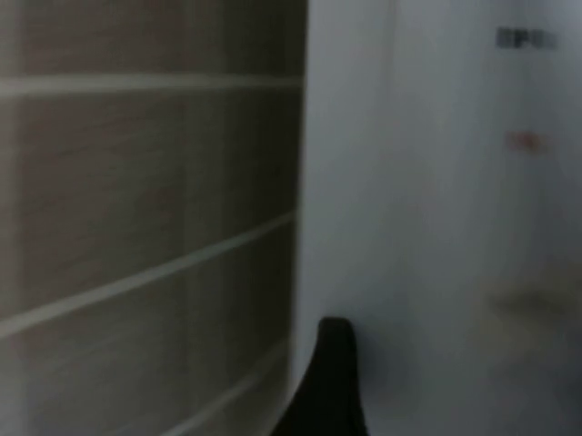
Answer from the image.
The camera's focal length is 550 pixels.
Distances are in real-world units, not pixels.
measured distance the spot at pixel (239, 268) to the spot at pixel (260, 85): 6.2cm
point-to-point distance the spot at pixel (285, 307)–the spot at pixel (340, 356): 11.4cm
camera-to-spot at pixel (226, 140) distance: 17.3cm
estimated depth of the spot at pixel (260, 85): 18.7cm
3D dist the spot at pixel (203, 277) to the spot at pixel (193, 148): 3.9cm
camera proximity the spot at pixel (340, 356) vs the spot at pixel (203, 277): the spot at pixel (340, 356)
front-most of the spot at pixel (285, 307), the spot at pixel (193, 148): the spot at pixel (193, 148)
viewer distance to the spot at pixel (239, 268): 18.2cm
